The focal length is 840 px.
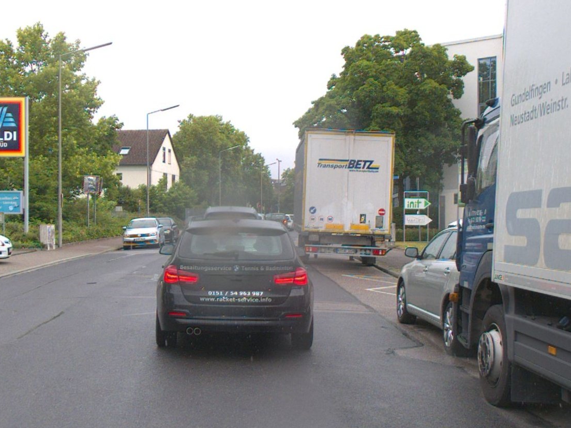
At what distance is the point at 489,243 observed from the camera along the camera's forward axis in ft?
25.0

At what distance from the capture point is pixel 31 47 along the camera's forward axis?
1858 inches

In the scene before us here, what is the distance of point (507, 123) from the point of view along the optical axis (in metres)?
6.78

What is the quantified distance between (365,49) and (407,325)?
46570mm

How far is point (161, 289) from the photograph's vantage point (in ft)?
27.9

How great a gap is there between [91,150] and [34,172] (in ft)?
39.9

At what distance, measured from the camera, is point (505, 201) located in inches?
265

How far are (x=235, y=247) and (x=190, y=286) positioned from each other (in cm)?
84

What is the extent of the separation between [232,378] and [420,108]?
46.7 metres

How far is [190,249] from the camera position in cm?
863

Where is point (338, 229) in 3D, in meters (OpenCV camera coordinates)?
(1.50, 0.41, 23.90)

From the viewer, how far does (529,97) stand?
249 inches

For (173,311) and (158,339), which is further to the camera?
(158,339)

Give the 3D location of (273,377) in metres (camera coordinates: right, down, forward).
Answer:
(-0.11, 1.47, 7.88)

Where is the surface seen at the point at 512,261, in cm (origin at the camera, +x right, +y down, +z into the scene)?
(172, 35, 650)

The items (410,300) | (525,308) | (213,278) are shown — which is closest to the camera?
(525,308)

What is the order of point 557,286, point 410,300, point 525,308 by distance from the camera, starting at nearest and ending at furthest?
point 557,286, point 525,308, point 410,300

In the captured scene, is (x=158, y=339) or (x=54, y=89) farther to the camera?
(x=54, y=89)

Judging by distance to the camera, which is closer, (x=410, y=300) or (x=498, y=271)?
(x=498, y=271)

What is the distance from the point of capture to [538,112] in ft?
20.3

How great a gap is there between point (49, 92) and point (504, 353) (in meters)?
42.2

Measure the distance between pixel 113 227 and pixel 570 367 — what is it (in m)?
48.9

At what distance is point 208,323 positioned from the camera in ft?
28.1
